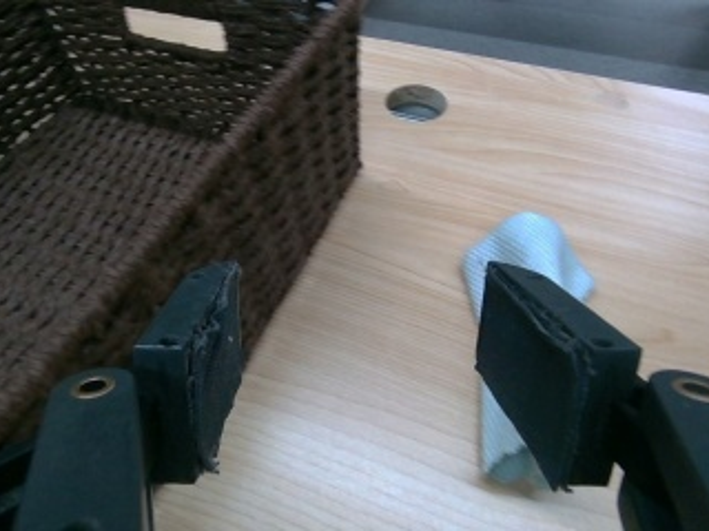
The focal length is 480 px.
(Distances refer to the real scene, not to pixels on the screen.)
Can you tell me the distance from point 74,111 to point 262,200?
0.846 feet

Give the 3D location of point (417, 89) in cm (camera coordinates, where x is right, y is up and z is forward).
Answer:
(5.3, 14.9, 41.1)

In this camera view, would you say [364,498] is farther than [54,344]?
Yes

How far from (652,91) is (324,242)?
302mm

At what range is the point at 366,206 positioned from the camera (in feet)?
1.08

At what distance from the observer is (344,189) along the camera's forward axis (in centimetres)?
32.8

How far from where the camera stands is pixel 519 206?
0.33m

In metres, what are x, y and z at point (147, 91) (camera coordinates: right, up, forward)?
(-0.160, 0.134, 0.360)

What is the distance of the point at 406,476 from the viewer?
22.9 cm

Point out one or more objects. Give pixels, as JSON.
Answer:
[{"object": "cloth", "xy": [526, 259]}]

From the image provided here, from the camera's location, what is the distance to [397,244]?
310 mm

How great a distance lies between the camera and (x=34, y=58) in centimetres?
34.7

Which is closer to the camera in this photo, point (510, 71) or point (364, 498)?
point (364, 498)

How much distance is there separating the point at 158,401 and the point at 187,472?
0.041 feet

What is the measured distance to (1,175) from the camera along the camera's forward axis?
0.33 m

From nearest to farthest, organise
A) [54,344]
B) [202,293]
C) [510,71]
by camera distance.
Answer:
1. [202,293]
2. [54,344]
3. [510,71]

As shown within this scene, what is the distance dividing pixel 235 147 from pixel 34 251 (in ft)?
0.65

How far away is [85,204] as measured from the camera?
0.32m
